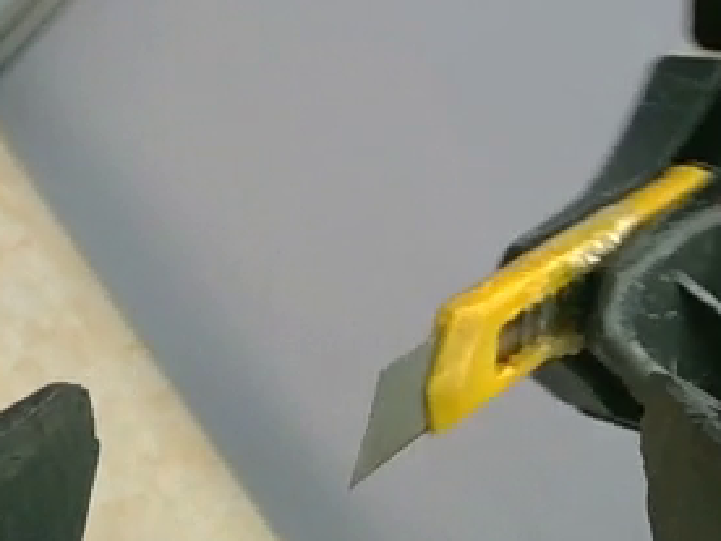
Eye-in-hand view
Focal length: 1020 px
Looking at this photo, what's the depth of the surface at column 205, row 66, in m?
0.957 m.

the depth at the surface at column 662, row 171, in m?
I'd say 0.256 m.

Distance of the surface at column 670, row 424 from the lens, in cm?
Approximately 13.3 cm.

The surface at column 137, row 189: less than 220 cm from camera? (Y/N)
Y

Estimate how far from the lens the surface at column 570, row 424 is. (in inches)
Looks like 34.4 in.

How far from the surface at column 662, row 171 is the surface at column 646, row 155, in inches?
They're about 0.3 in apart.

